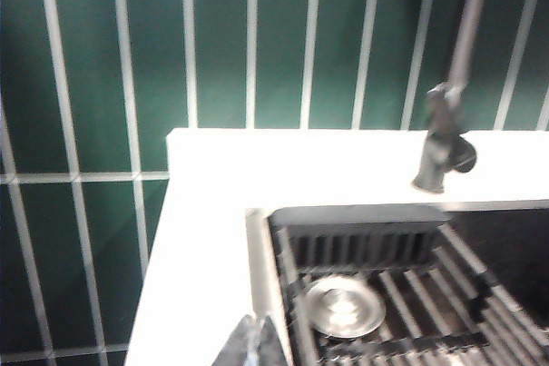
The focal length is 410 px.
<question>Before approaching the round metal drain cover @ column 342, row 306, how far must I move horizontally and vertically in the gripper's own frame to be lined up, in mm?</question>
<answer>52 mm right, 247 mm down.</answer>
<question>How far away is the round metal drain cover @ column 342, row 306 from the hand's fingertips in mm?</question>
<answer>342 mm.</answer>
